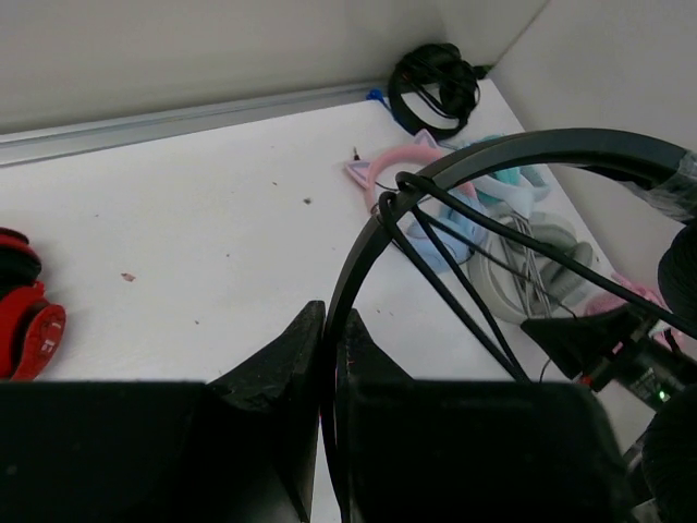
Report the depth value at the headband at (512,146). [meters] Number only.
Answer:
0.102
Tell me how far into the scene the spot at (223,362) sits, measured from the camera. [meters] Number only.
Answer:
0.489
